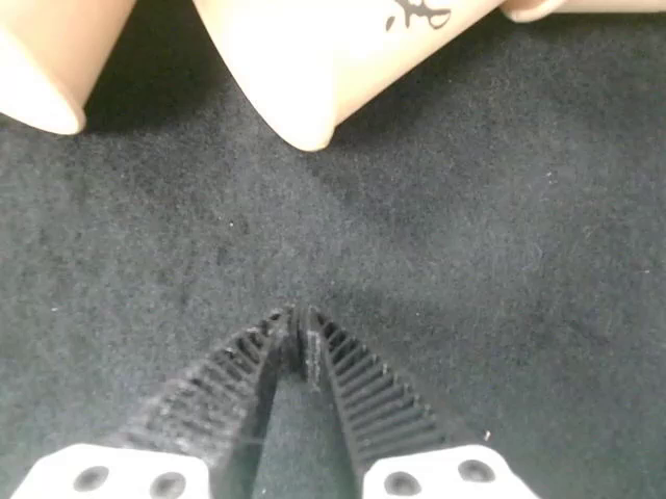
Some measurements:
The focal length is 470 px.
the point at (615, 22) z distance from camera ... 17.3 cm
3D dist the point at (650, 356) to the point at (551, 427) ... 4.2 cm
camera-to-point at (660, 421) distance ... 15.7 cm
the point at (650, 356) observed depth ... 15.9 cm
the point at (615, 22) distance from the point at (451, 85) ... 6.6 cm
